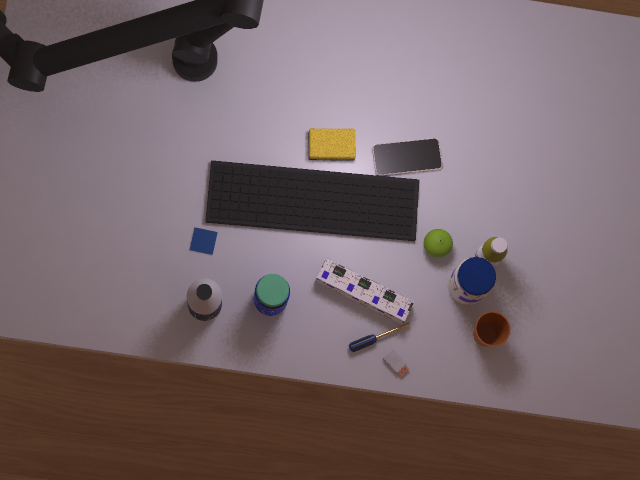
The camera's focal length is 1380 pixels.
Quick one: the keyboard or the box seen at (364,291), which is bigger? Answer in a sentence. The bigger of the two, the keyboard or the box seen at (364,291), is the keyboard.
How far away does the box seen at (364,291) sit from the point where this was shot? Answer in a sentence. From the viewpoint of this photo, the box seen at (364,291) is 9.1 ft away.
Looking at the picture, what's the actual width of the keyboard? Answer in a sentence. The width of the keyboard is 0.4 ft.
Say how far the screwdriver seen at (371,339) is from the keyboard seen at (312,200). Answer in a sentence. The screwdriver seen at (371,339) and the keyboard seen at (312,200) are 1.0 ft apart.
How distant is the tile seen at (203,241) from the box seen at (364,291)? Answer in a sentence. Taking depth into account, the box seen at (364,291) and the tile seen at (203,241) are 1.1 ft apart.
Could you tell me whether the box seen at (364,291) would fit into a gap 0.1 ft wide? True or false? false
